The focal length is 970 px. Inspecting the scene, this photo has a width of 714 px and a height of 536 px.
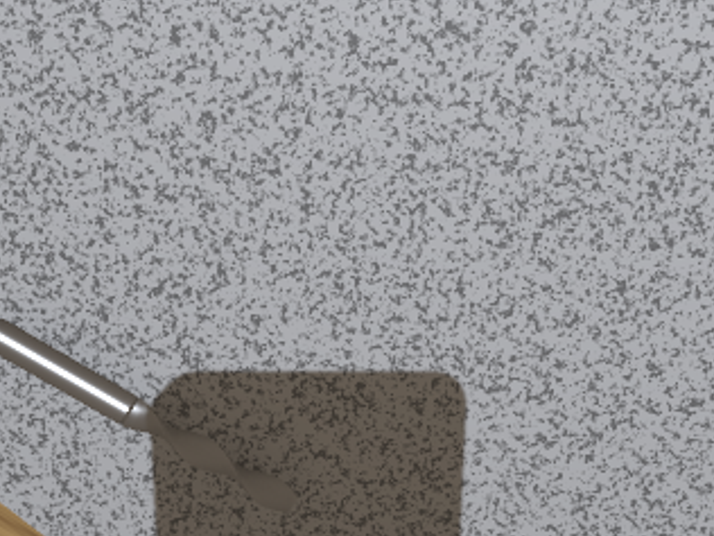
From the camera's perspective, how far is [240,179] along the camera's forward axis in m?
0.205

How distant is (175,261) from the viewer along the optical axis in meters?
0.211

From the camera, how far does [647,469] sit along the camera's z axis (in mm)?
217

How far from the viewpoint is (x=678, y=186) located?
0.200m

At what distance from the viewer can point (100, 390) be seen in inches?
8.38

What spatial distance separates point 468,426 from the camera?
0.217 meters

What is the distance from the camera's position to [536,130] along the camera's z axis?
0.652ft

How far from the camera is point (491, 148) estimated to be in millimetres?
200

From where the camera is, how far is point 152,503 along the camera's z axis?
22.7cm
